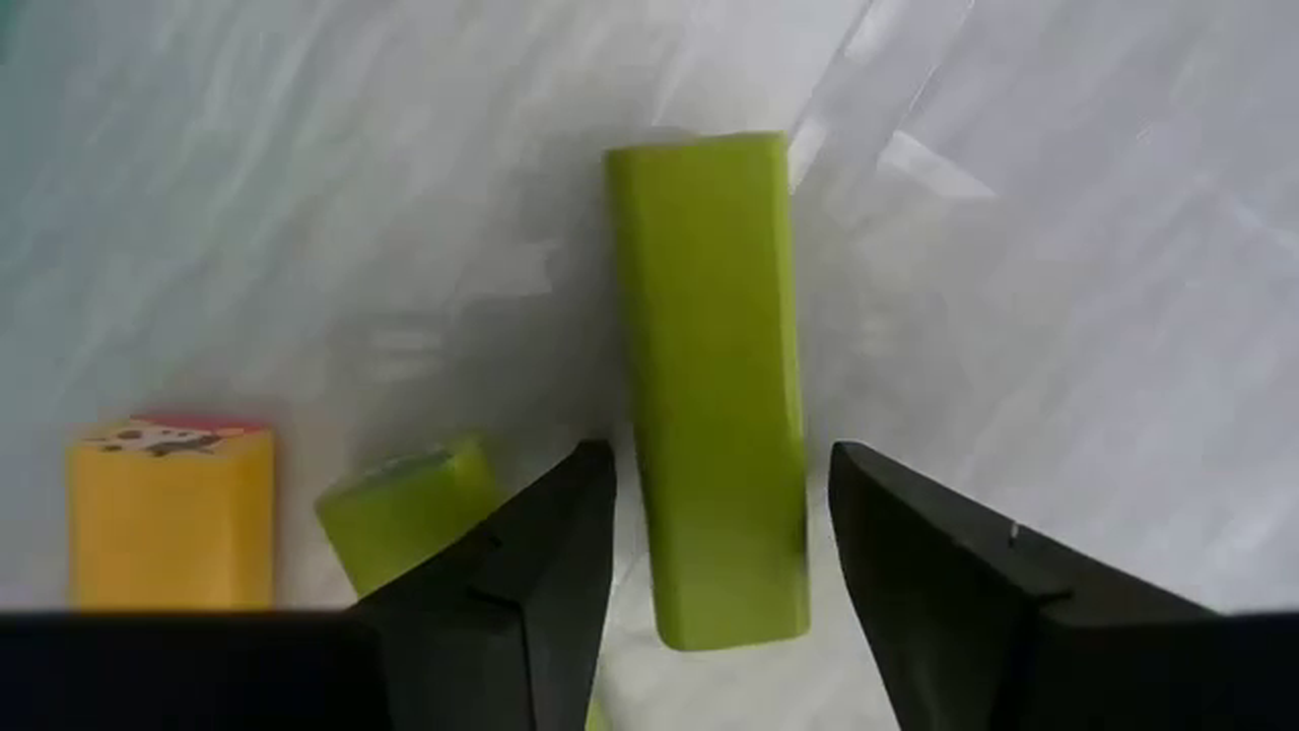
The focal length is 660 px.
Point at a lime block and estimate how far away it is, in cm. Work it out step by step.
Position in the image: (707, 386)
Opposite edges: (694, 138), (725, 647)
Apparent span = √((725 - 694)² + (647 - 138)²) = 510 px
True span ≈ 7.7 cm
Distance from the camera = focal length × true span / apparent span = 660 × 7.7 / 510 = 10.0 cm
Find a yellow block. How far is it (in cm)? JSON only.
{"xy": [175, 506], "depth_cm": 9.7}
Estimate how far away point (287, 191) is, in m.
0.103
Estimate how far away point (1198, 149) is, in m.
0.110
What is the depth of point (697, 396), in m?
0.095
